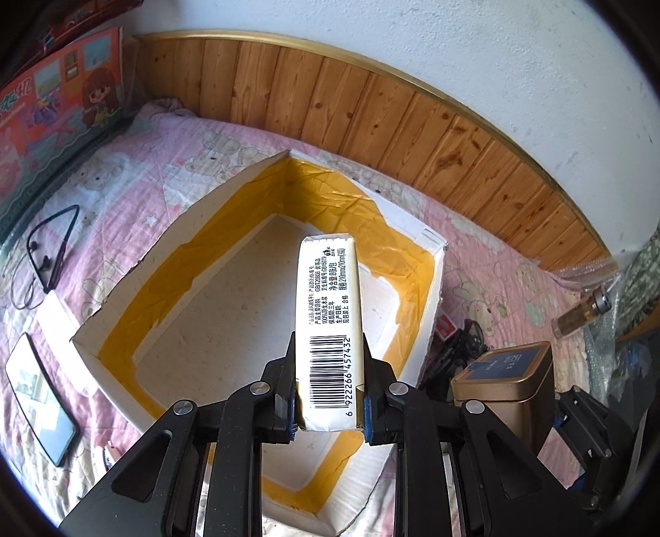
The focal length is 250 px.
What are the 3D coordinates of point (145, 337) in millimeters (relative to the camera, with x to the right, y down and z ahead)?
(-185, 65, 207)

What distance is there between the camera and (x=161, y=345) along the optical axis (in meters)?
0.230

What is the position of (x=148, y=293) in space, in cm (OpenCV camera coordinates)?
(-16.0, 1.8, 18.9)

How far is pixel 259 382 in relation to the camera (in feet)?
0.268

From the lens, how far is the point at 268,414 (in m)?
0.072

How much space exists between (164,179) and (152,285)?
265 mm

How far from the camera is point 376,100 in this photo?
15.83 inches

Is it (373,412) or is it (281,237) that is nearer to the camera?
(373,412)

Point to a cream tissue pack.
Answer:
(330, 322)

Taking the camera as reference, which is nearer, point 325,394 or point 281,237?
point 325,394

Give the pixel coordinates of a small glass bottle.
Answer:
(582, 314)

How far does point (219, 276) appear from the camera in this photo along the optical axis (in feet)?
0.971

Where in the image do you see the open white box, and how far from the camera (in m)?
(264, 194), 0.304 m

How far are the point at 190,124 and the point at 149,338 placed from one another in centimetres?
45.9

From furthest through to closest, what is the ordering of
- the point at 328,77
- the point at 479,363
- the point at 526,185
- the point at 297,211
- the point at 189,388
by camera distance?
the point at 526,185, the point at 328,77, the point at 297,211, the point at 189,388, the point at 479,363

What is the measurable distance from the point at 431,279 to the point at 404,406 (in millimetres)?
217

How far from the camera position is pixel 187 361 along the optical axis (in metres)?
0.232

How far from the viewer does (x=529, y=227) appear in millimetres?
512

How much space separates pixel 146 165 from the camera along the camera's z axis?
1.170 feet

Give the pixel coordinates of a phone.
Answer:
[41,397]

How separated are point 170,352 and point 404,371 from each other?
23.6 centimetres
